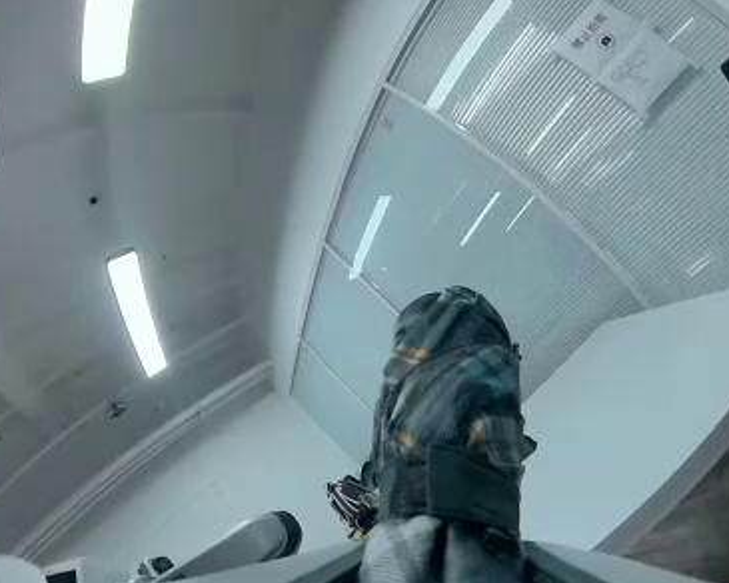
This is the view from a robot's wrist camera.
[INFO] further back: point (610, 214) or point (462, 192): point (462, 192)
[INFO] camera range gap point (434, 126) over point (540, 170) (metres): 0.30
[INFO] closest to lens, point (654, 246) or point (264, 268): point (654, 246)
